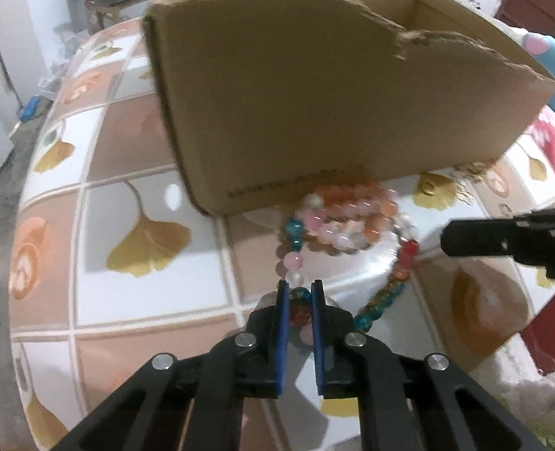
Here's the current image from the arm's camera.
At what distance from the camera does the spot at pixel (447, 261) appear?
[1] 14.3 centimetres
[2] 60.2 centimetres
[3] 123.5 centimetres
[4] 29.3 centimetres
1

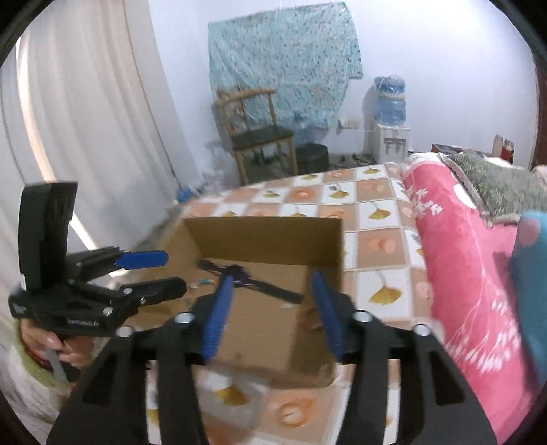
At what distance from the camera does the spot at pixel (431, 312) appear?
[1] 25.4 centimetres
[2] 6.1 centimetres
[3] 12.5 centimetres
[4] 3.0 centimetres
1

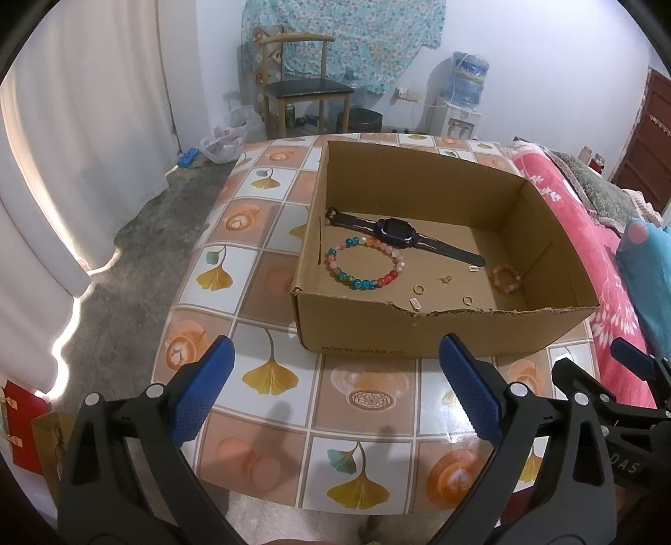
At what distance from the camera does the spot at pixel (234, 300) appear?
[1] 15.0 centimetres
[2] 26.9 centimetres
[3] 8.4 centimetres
2

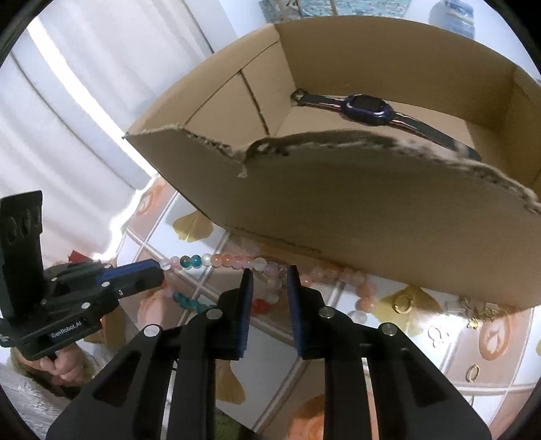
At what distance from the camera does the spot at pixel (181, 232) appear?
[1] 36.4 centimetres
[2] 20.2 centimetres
2

